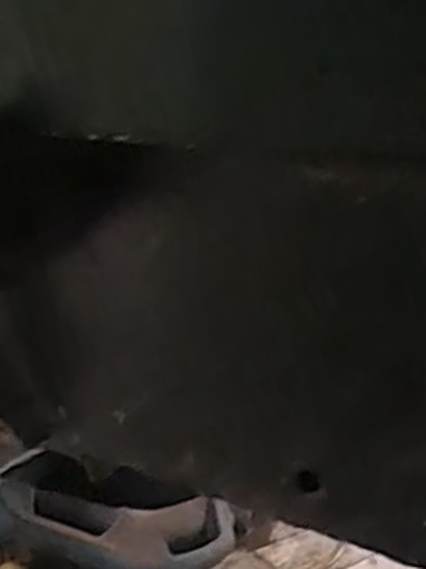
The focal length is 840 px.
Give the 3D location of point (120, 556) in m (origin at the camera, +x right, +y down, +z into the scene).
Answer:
(-0.109, 0.322, 0.972)

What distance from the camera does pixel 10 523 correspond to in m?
1.00

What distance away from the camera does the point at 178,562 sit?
3.216 feet

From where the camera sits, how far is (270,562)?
104.2 cm

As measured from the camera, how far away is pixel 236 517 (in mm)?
1086

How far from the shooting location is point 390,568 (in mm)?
998

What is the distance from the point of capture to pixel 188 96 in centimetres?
39.8

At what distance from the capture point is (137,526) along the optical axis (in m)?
1.00

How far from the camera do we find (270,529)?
1.08 m

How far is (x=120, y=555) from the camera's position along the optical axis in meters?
0.97
